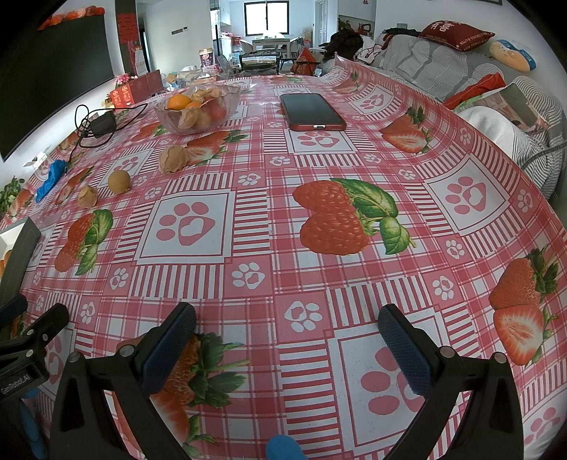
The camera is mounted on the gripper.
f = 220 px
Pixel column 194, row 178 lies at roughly 0.19m from the camera.
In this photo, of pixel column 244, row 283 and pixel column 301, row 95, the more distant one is pixel column 301, row 95.
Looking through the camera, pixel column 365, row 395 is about 0.08m away.
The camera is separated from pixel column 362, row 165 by 0.20m.
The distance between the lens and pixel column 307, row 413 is 0.08m.
